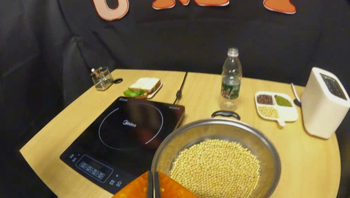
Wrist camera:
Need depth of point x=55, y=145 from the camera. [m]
Roughly 0.383 m.

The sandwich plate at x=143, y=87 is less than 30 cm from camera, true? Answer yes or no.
No.

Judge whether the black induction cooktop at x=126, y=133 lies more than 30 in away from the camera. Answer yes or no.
No.

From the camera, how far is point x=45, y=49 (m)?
Roughly 0.732 m.

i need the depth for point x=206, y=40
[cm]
Roughly 68.2 cm.

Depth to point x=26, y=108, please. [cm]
Roughly 62.3 cm.

